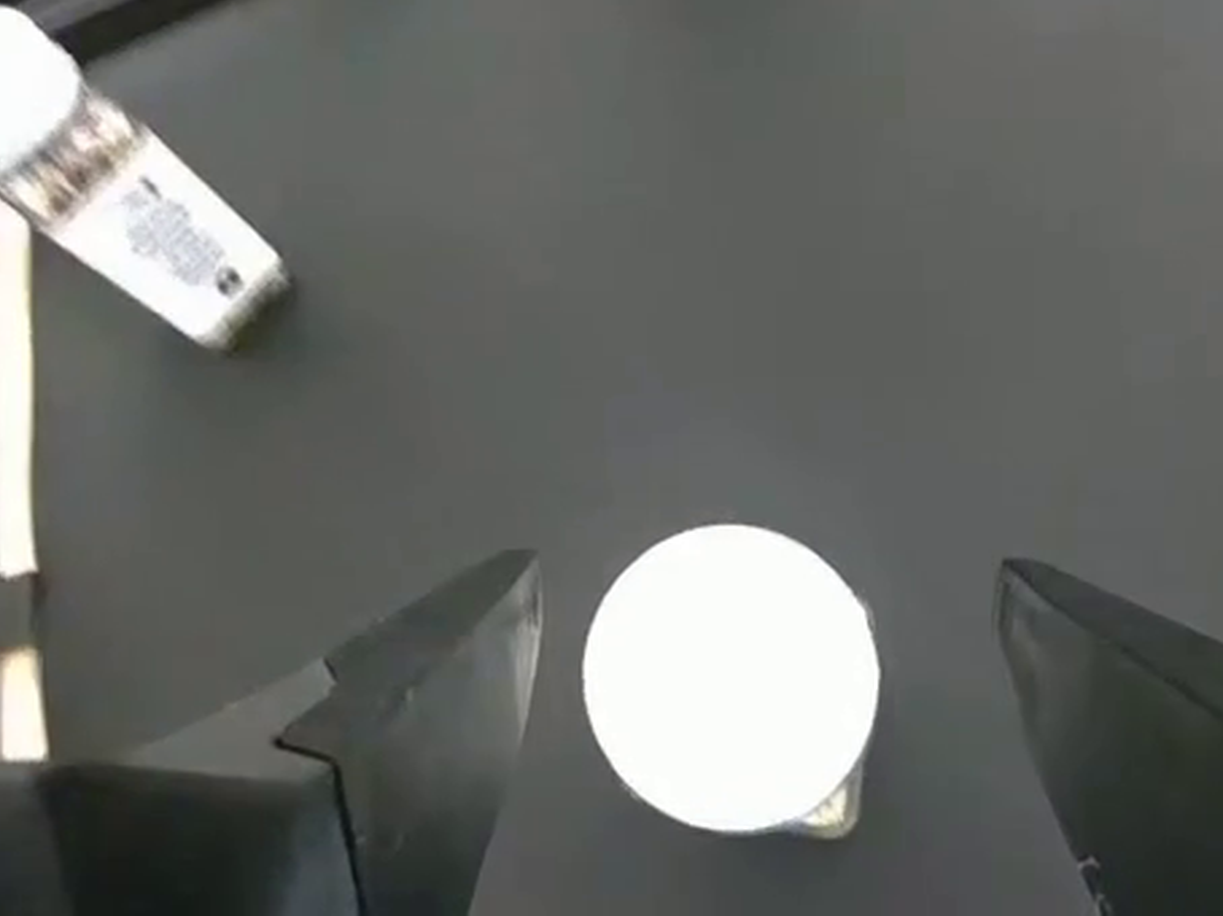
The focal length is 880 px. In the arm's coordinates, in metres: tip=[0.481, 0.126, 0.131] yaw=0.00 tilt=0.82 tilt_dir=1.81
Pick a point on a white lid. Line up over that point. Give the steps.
White lid: at (728, 661)
Spot straight below the gripper: (805, 628)
Offset right in the picture: about -0.011 m
Offset up in the picture: about -0.004 m
Picture right, in the arm's axes = (cos(yaw), sin(yaw)) = (cos(0.00), sin(0.00)) = (1.000, 0.000)
Picture up, in the arm's axes = (-sin(yaw), cos(yaw)) = (0.000, 1.000)
Move = offset right * picture right + offset up * picture up = -0.011 * (1.000, 0.000) + (-0.004) * (0.000, 1.000) = (-0.011, -0.004) m
New position = tip + move = (0.481, 0.126) + (-0.011, -0.004) = (0.470, 0.122) m
Distance to move = sqrt((-0.011)^2 + (-0.004)^2) = 0.012 m
Lined up already (within 0.02 m)? 0.012 < 0.02, so yes
